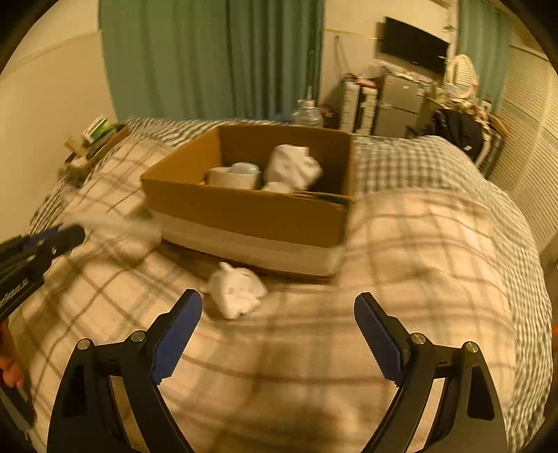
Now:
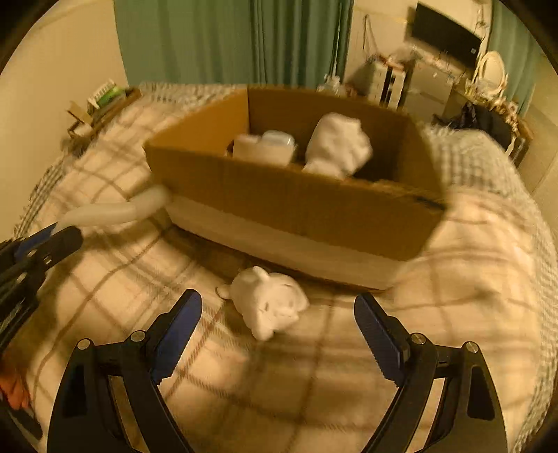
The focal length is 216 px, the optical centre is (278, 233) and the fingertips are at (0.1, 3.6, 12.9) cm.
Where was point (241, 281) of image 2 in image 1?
[214, 276]
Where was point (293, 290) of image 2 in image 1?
[252, 279]
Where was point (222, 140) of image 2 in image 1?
[200, 172]
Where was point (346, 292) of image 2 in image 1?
[297, 280]
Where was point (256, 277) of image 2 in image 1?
[223, 270]
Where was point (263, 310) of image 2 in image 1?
[229, 294]
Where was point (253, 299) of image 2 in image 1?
[222, 287]
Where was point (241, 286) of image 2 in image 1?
[214, 280]
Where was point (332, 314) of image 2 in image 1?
[286, 298]
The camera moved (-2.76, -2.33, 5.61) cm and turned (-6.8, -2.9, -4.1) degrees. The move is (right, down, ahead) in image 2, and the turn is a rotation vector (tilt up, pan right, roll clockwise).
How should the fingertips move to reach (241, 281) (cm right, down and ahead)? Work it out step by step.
In image 1: (214, 276)
Lens distortion: small
Without the rotation = (214, 276) rotated by (6.8, 2.9, 4.1) degrees = (225, 245)
Parallax in y = 245 − 281 = -36 px
Pixels from centre = 245 − 233 = 12 px
Depth = (focal length × move down − pixels from centre × move ahead) ÷ parallax = (216 × (-2.33) − 12 × 5.61) ÷ (-36) = (-503.28 − 67.32) ÷ (-36) = -570.6 ÷ (-36) = 15.9 cm
Right of the camera = (x − centre x) × depth ÷ focal length = (241 − 278) × 15.9 ÷ 216 = -2.7 cm
Down from the camera = (y − centre y) × depth ÷ focal length = (281 − 233) × 15.9 ÷ 216 = 3.5 cm
From the fingertips = (right, down, depth) − fingertips = (-2.7, 3.5, 15.9) − (0.1, 3.6, 12.9) = (-2.8, -0.1, 3.0) cm
Between the fingers? no
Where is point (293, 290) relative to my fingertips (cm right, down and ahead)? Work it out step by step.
In image 1: (252, 279)
Lens distortion: small
Without the rotation = (252, 279) rotated by (6.8, 2.9, 4.1) degrees = (261, 251)
Parallax in y = 251 − 290 = -39 px
Pixels from centre = 251 − 233 = 18 px
Depth = (focal length × move down − pixels from centre × move ahead) ÷ parallax = (216 × (-2.33) − 18 × 5.61) ÷ (-39) = (-503.28 − 100.98) ÷ (-39) = -604.26 ÷ (-39) = 15.5 cm
Right of the camera = (x − centre x) × depth ÷ focal length = (293 − 278) × 15.5 ÷ 216 = 1.1 cm
Down from the camera = (y − centre y) × depth ÷ focal length = (290 − 233) × 15.5 ÷ 216 = 4.1 cm
From the fingertips = (right, down, depth) − fingertips = (1.1, 4.1, 15.5) − (0.1, 3.6, 12.9) = (1.0, 0.5, 2.6) cm
Between the fingers? no
